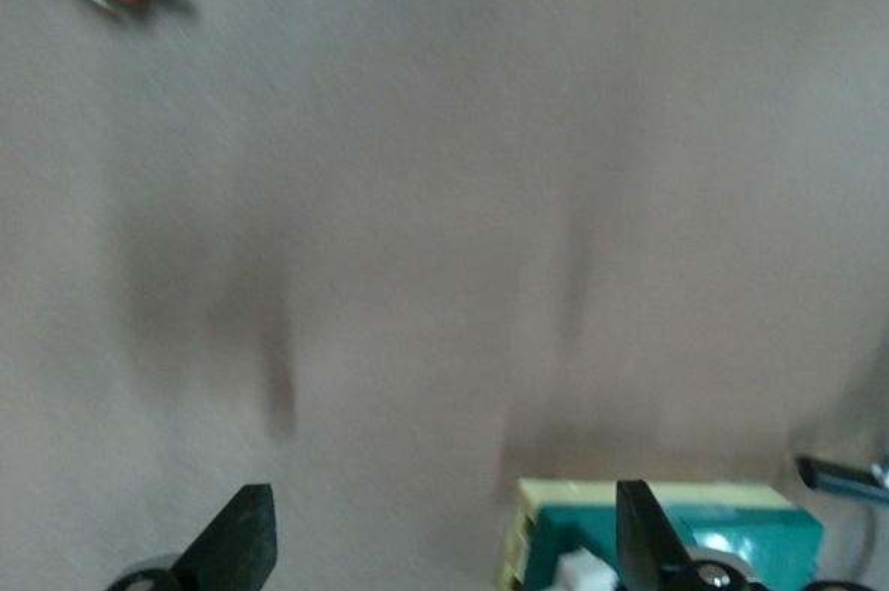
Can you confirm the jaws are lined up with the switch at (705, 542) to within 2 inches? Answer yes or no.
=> no
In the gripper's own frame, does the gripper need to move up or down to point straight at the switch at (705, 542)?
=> down
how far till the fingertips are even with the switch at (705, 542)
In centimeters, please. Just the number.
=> 3
